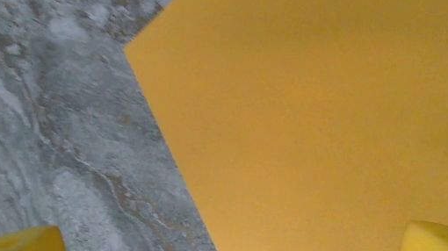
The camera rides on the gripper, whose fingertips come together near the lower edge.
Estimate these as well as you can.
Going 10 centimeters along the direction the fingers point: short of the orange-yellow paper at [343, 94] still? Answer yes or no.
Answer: No
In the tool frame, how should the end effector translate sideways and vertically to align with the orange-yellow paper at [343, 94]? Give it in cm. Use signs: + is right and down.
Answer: 4.4, -2.0
